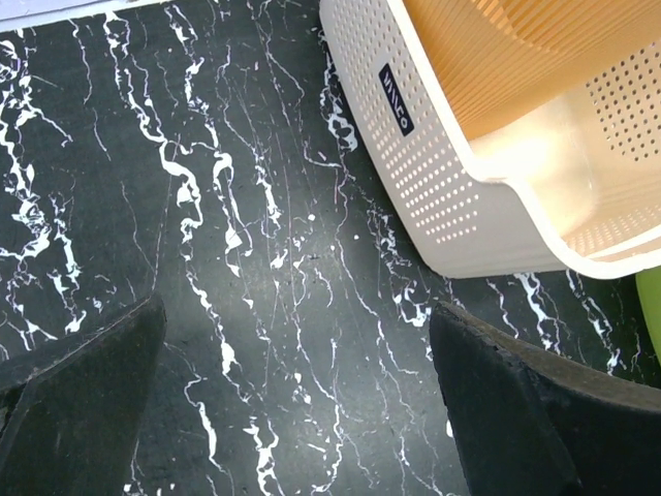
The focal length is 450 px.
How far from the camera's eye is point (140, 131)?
41.5cm

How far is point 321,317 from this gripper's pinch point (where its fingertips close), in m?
0.285

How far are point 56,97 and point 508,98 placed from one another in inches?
15.72

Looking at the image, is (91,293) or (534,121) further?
(534,121)

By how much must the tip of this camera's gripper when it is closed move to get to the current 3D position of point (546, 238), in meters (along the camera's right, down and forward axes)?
(0.139, -0.026, 0.123)

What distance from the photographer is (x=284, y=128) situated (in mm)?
449

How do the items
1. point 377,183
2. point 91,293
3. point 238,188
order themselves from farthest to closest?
1. point 377,183
2. point 238,188
3. point 91,293

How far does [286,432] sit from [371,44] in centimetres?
34.6

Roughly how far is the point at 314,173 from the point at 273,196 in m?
0.049

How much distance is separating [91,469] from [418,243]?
0.375 m

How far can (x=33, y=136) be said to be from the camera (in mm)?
391

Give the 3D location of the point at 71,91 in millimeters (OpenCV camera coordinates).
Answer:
(-245, -148, 405)

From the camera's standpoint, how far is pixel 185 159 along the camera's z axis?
42.1 cm

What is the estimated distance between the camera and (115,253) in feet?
1.291

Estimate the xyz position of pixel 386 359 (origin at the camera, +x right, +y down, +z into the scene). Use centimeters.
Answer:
(5.4, 10.8, 43.9)

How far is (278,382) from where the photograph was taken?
1.349 ft

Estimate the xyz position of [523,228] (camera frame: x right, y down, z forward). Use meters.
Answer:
(0.120, -0.012, 0.286)

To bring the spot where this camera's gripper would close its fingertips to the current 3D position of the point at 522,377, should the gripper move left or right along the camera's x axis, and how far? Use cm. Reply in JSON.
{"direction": "right", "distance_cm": 4.9}

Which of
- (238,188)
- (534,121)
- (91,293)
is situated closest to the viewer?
(91,293)

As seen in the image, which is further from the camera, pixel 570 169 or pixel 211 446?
pixel 570 169

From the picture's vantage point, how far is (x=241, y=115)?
0.441 m

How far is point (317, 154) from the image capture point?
17.85 inches

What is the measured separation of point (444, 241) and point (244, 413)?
0.775 ft

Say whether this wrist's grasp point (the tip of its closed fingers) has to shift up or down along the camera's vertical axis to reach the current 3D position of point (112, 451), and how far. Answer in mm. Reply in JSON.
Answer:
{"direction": "down", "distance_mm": 30}

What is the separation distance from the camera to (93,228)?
0.392 metres

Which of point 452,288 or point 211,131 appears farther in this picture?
point 452,288

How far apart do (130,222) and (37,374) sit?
0.350 meters
